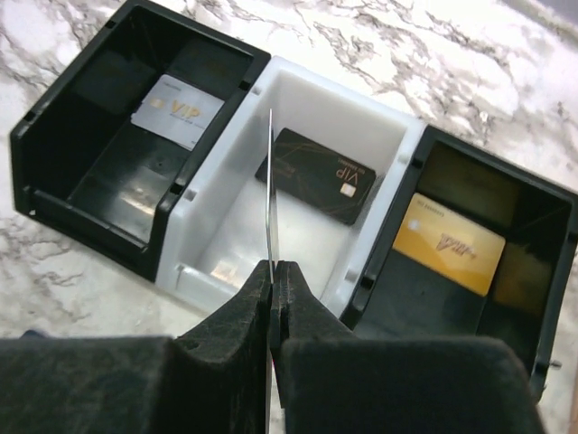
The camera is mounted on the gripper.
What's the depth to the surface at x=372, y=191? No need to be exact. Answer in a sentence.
The surface at x=372, y=191 is at a depth of 32 cm.
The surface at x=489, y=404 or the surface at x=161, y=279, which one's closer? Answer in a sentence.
Between the surface at x=489, y=404 and the surface at x=161, y=279, the nearer to the camera turns out to be the surface at x=489, y=404.
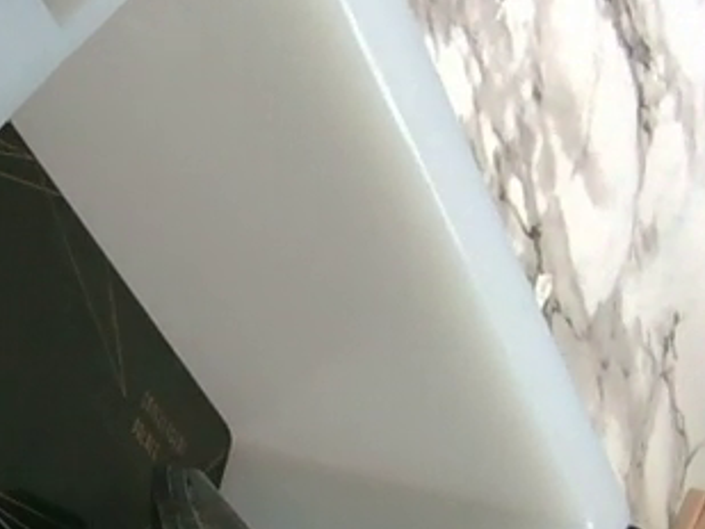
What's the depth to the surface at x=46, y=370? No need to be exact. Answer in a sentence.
The surface at x=46, y=370 is at a depth of 15 cm.
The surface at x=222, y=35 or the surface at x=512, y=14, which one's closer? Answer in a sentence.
Between the surface at x=222, y=35 and the surface at x=512, y=14, the nearer to the camera turns out to be the surface at x=222, y=35.
